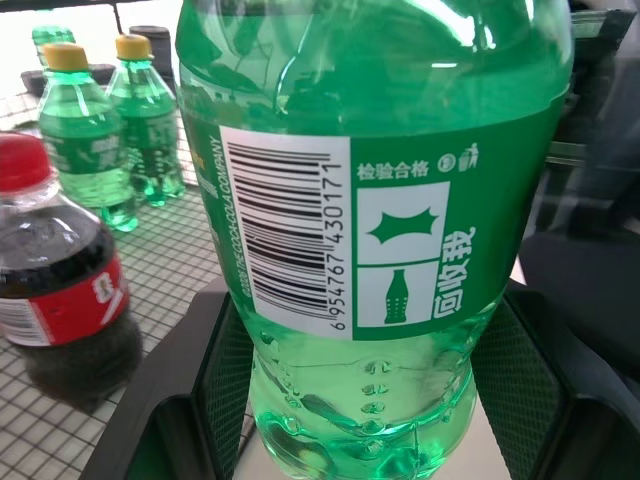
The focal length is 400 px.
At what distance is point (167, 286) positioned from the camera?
32.0cm

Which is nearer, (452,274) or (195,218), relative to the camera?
(452,274)

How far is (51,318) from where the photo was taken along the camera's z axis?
184 millimetres

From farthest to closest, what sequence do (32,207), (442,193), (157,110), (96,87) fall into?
1. (157,110)
2. (96,87)
3. (32,207)
4. (442,193)

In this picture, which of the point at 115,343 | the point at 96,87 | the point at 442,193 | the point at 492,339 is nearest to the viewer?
the point at 442,193

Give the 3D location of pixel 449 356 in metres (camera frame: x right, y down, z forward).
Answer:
(0.023, 0.020, 0.069)

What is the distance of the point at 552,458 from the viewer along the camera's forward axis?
62mm

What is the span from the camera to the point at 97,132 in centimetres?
30.4

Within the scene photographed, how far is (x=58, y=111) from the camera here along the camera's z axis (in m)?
0.293

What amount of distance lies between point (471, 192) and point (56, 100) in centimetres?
33.9

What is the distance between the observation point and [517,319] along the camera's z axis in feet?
0.232

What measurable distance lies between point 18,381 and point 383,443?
0.876ft

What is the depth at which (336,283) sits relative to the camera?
57mm

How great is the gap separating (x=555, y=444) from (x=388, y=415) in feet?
0.094

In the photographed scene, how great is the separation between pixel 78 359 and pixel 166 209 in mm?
232

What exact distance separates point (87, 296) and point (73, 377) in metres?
0.054

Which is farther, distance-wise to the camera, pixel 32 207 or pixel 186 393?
pixel 32 207

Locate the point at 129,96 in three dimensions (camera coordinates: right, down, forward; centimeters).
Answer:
(-17.0, -13.0, 35.1)

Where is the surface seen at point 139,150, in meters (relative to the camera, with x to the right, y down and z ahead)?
(-0.169, -0.086, 0.370)

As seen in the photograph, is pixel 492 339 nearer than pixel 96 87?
Yes

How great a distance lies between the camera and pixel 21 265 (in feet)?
0.566

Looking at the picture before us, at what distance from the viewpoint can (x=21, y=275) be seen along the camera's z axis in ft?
0.566
